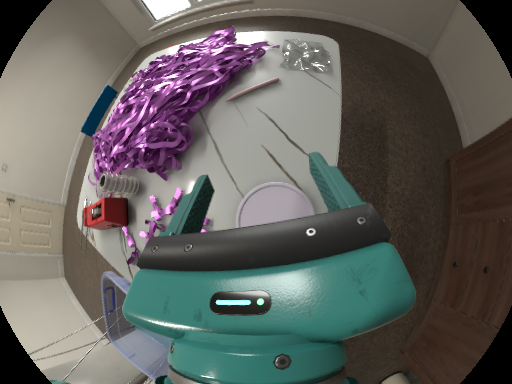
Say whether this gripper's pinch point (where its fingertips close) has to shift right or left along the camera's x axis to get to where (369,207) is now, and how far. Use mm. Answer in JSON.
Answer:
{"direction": "right", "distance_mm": 45}

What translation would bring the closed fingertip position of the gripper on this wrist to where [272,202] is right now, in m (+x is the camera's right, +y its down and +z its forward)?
(0.023, 0.034, 0.106)

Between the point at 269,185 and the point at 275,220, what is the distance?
0.180ft

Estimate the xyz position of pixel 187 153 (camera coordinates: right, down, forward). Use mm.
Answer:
(-137, -77, 314)

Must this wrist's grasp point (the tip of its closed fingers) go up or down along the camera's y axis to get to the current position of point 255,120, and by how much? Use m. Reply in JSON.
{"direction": "up", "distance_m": 0.117}

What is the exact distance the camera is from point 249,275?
1.95 inches

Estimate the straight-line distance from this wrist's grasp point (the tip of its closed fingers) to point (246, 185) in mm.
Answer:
128

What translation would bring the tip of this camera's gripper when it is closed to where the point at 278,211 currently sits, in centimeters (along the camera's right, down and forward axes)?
(3.2, 4.7, 10.2)

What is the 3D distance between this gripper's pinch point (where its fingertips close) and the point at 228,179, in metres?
0.143

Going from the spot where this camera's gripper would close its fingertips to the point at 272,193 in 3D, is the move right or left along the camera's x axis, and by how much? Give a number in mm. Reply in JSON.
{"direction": "right", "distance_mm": 23}

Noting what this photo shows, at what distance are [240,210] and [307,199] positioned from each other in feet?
0.345

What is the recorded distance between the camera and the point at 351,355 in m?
0.550

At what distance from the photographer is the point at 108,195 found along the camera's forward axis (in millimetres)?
350

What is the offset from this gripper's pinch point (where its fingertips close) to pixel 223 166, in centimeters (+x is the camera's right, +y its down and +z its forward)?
(-6.0, -2.7, 14.1)

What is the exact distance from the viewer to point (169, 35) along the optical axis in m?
1.544

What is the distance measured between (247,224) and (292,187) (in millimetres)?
90

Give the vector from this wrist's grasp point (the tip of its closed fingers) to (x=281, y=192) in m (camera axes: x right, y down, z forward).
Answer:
(0.037, 0.018, 0.107)

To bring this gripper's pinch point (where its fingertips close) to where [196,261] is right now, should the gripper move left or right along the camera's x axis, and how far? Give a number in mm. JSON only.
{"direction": "left", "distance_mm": 25}

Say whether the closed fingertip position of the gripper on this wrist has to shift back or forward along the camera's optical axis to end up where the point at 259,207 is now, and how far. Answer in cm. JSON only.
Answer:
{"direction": "forward", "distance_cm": 10.9}

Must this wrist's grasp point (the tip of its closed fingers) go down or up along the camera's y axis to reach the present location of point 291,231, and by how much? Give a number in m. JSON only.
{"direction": "down", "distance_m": 0.032}
